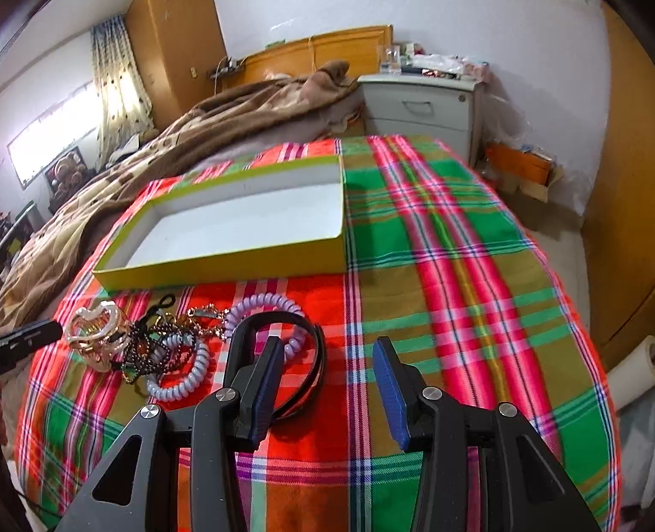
Prompt: How far away from the viewer does the surface at column 308, row 81 sit?
Response: About 0.799 meters

Prompt: Q: distance between the surface at column 287, row 315 and the surface at column 384, row 340?
Response: About 0.060 meters

Prompt: Report the depth value at the surface at column 384, row 340.
Response: About 0.108 meters

Prompt: Camera distance of the surface at column 281, row 407?
Response: About 0.122 meters

